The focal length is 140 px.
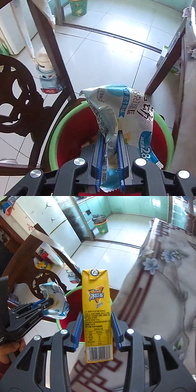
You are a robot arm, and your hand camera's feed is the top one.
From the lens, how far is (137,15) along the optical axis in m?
1.579

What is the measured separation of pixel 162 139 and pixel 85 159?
0.779 ft

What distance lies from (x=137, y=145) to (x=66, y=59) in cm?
118.8

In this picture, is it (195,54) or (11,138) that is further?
(11,138)

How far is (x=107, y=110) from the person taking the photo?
0.107 m

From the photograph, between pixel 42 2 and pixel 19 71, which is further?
pixel 19 71

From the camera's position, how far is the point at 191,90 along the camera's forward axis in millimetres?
242

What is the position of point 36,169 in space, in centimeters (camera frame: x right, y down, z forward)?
(-3.7, 4.1, 6.9)

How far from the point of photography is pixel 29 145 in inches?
35.02

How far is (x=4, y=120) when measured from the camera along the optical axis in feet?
0.880

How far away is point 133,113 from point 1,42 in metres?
1.494

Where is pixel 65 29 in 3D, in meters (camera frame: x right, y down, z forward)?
(-0.372, -0.765, 1.412)

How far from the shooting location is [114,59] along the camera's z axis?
120.8 centimetres

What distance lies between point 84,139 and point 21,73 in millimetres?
234

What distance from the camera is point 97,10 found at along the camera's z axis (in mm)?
1600

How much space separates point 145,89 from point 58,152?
35.82 inches

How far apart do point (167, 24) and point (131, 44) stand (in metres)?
0.815

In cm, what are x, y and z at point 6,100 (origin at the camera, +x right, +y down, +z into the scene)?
(-20.4, 0.5, 26.5)

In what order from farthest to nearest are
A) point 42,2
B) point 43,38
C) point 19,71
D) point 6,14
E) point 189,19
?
1. point 6,14
2. point 189,19
3. point 43,38
4. point 19,71
5. point 42,2

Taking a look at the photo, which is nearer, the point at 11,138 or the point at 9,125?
the point at 9,125

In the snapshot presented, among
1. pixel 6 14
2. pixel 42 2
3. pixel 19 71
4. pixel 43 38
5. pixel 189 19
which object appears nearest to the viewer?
pixel 42 2

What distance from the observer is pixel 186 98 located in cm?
24.6

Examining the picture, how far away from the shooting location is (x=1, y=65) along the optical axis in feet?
0.760
